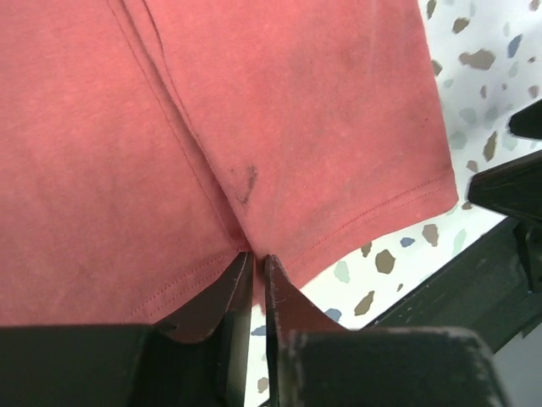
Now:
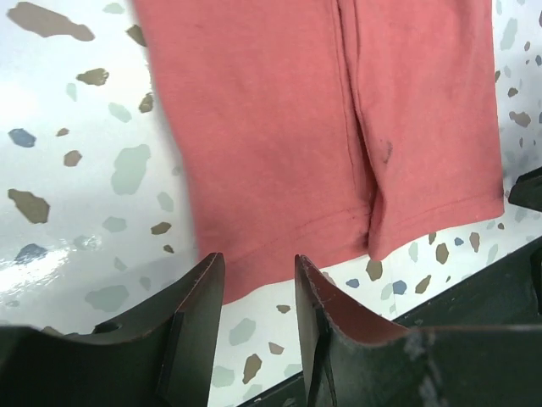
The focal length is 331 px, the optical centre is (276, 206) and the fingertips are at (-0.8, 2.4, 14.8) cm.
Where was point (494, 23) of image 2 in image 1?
out of view
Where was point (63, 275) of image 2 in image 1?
out of view
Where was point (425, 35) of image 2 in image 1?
out of view
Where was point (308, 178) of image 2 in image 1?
[146, 235]
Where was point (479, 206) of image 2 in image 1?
[421, 200]
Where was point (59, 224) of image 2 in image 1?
out of view
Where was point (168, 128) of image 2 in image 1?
out of view
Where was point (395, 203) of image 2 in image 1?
[283, 241]
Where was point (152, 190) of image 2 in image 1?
out of view
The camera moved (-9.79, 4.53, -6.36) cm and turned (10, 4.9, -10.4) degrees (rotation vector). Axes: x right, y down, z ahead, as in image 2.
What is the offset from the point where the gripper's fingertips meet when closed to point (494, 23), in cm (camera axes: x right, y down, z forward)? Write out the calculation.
Same point in image 1: out of view, so can't triangulate
Depth ≈ 25.6 cm
Right of the camera ≈ 17.1 cm
Down from the camera ≈ -14.3 cm
Offset = (right, down, depth) − fingertips = (17.1, -14.3, 25.6) − (-0.8, 2.4, 14.8) = (17.9, -16.7, 10.8) cm
Between the fingers? no
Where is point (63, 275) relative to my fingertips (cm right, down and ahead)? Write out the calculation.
Same point in image 1: out of view, so can't triangulate
Depth ≈ 16.1 cm
Right of the camera = (x − centre x) × depth / focal length = (63 − 276) × 16.1 / 331 = -10.4 cm
Down from the camera = (y − centre y) × depth / focal length = (275 − 206) × 16.1 / 331 = 3.4 cm
Offset = (right, down, depth) − fingertips = (-10.4, 3.4, 16.1) − (-0.8, 2.4, 14.8) = (-9.6, 1.0, 1.3) cm
Between the fingers? no
